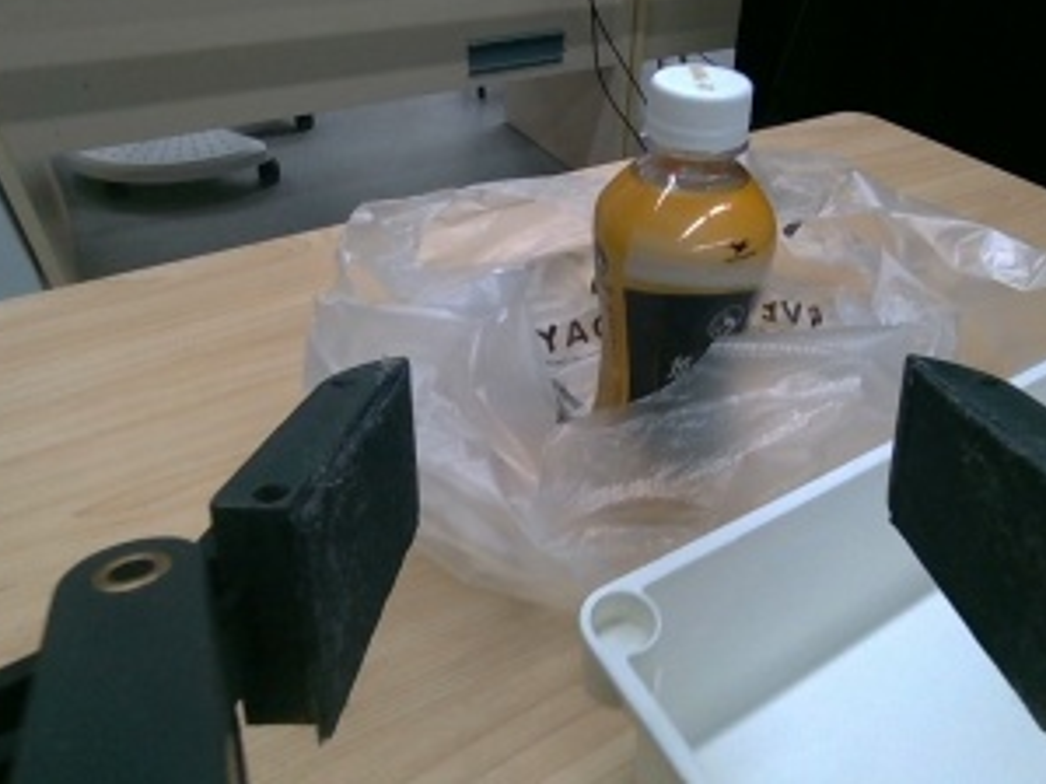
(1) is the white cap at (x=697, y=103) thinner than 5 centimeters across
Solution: yes
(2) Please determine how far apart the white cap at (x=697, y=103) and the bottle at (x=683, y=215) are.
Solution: 3.1 centimeters
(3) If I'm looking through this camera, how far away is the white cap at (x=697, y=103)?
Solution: 20.8 centimeters
